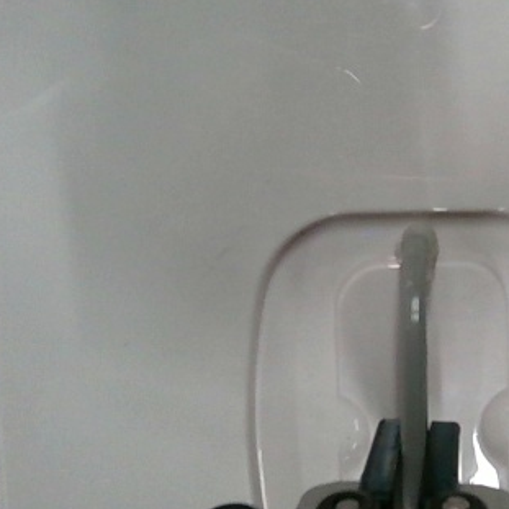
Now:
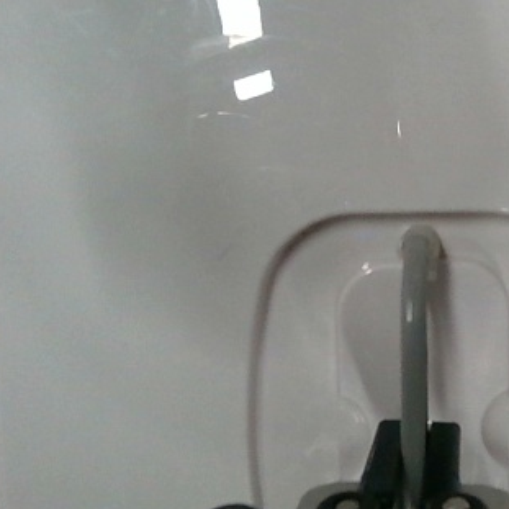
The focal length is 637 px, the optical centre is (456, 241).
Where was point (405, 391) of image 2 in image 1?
moved
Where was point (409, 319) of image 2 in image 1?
moved
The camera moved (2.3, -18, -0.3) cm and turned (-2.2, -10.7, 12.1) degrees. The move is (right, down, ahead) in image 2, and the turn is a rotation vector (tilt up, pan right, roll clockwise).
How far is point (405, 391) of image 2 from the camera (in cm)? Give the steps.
Match in image 1: it moved, so can't triangulate
Depth by eye ≈ 15.5 cm
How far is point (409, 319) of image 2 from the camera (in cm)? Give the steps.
Match in image 1: it moved, so can't triangulate
Depth by eye ≈ 16.3 cm
